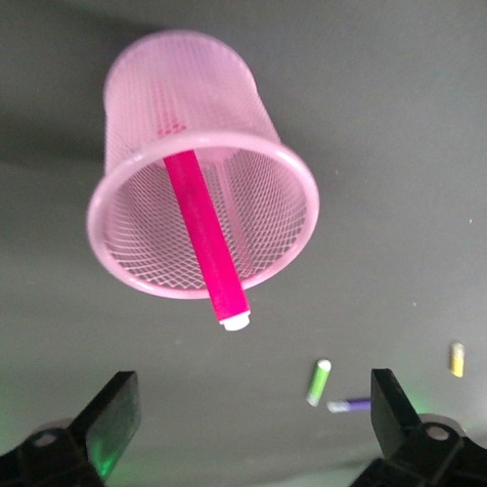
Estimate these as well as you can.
- How far to the left or right of where the gripper is pointing is the pink cup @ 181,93, in centimetres? Positive means right.
= -2.6
- Looking at the wrist feed, should the fingers be moved up or down to point at the pink cup?
= up
- How much distance separates the camera from the pink cup, in centimetres?
= 14.4
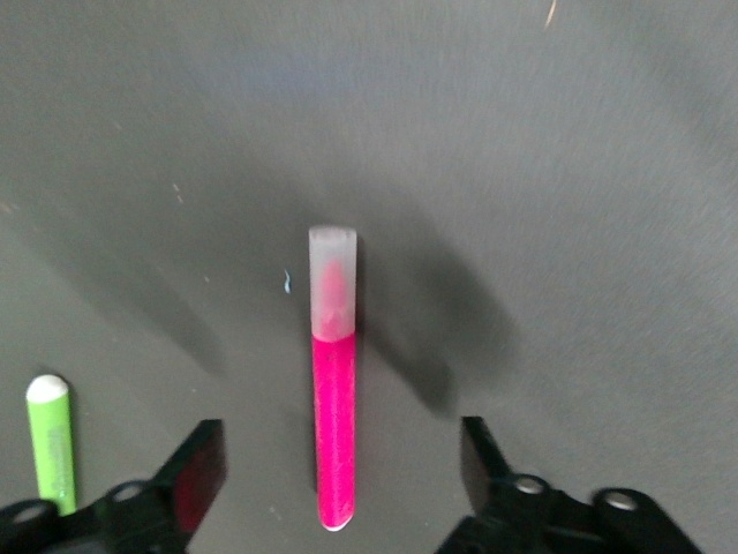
- How far to the left or right of where the gripper is pointing is the pink marker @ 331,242, in centimetres? Use signs: + is right.
= -0.3
- Looking at the wrist feed, should the fingers be moved up or down to point at the pink marker?
= up
- How much distance separates the camera from the pink marker, in centimetres?
= 14.4
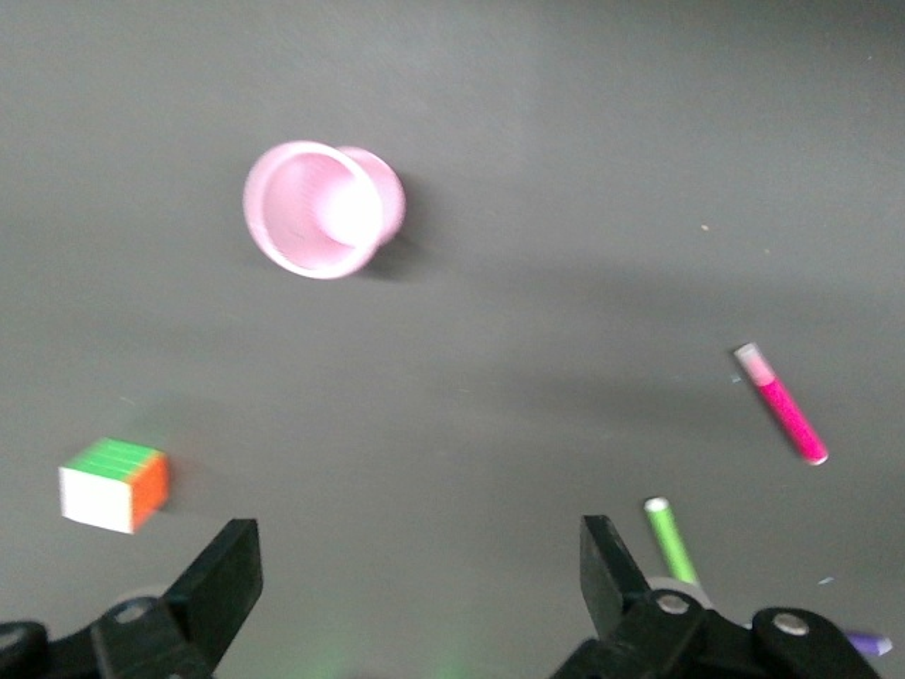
- How far to the left or right of where the gripper is pointing is the pink marker @ 771,388, in centimetres? Use signs: + is right.
= 28.1
- Looking at the wrist feed, should the fingers be moved up or down to point at the pink cup?
= up
- How much distance separates the camera from the pink marker @ 771,388, in centimetres?
= 47.0
